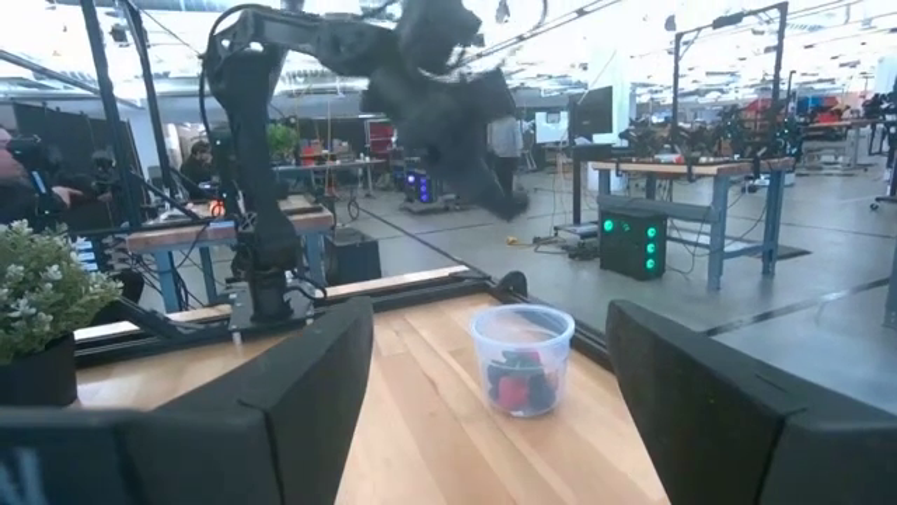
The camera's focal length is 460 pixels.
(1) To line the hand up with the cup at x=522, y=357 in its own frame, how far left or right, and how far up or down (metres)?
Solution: 0.059 right and 0.184 down
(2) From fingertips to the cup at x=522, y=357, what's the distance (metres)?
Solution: 0.326
